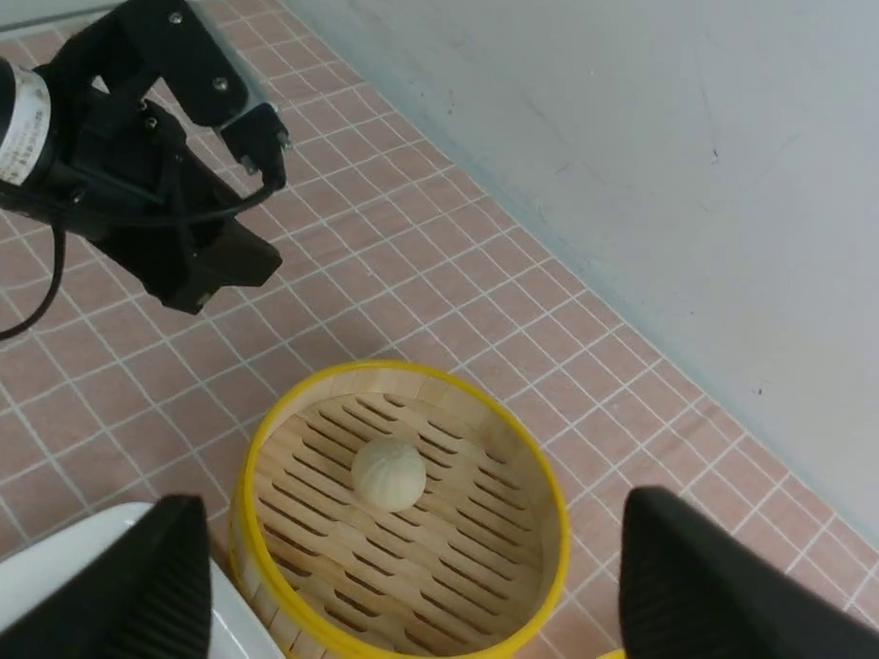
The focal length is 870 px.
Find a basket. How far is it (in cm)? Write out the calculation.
Location: (428, 581)
Edge pixels: (231, 510), (563, 508)
Apparent size = √((563 − 231)² + (510 − 508)²) = 332 px
True size ≈ 23.1 cm
Depth = focal length × true size ÷ apparent size = 870 × 23.1 ÷ 332 = 60.5 cm
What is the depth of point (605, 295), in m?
0.839
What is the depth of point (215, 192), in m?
0.399
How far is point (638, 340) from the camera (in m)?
0.827
